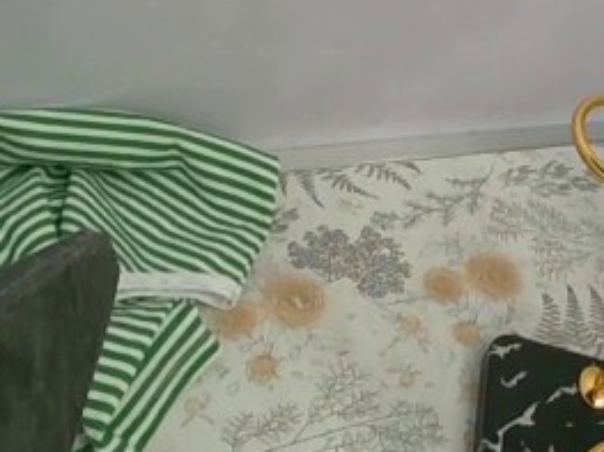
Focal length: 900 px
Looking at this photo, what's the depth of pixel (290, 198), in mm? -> 639
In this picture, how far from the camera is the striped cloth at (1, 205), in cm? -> 56.3
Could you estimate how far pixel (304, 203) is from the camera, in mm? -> 638
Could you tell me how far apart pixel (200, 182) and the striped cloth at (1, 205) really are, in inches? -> 4.9
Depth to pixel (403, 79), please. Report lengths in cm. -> 66.1
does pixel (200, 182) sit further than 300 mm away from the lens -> yep
